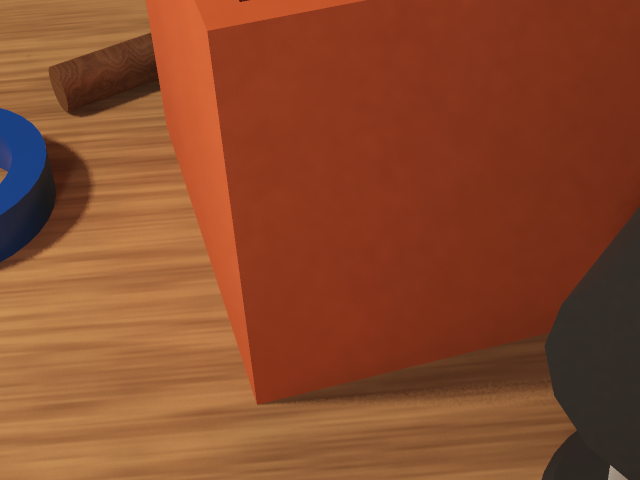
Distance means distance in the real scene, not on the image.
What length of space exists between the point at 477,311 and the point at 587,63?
113 millimetres

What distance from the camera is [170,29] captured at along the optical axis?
1.627 feet

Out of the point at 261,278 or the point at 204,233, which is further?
the point at 204,233

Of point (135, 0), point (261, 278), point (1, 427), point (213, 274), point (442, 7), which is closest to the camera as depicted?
point (442, 7)

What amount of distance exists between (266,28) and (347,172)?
0.067 meters

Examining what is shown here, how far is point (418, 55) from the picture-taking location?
15.94 inches

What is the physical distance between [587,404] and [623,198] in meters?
0.158

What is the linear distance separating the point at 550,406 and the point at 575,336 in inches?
6.52

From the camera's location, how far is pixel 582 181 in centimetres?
46.1

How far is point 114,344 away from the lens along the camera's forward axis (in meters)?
0.518

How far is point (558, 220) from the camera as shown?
47.0 centimetres

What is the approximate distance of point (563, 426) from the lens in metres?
0.471

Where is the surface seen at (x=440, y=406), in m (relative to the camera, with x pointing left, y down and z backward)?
(-0.047, 0.065, -0.482)

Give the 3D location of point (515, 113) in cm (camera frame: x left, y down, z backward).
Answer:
(-6.8, -4.4, -43.1)

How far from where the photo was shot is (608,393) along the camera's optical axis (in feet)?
1.066

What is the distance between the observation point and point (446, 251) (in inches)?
18.27

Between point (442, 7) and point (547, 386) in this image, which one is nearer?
point (442, 7)

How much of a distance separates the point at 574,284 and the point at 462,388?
0.061m

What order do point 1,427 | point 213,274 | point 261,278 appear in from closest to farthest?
1. point 261,278
2. point 1,427
3. point 213,274

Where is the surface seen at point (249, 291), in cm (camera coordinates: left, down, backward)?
(2.6, 1.9, -45.0)

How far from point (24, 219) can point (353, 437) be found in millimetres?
193

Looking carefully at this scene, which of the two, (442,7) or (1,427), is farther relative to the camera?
(1,427)

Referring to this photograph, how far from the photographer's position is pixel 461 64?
412 millimetres
